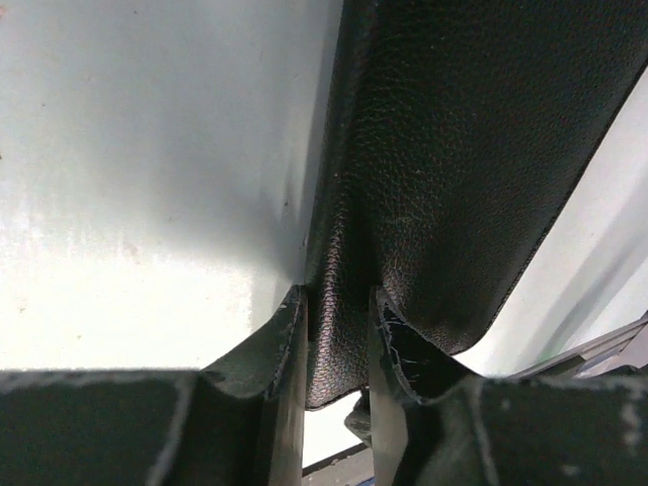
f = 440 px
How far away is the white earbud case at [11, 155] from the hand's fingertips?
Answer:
white earbud case not visible
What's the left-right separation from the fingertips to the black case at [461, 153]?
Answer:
right 3.8 cm
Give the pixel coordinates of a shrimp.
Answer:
no shrimp visible
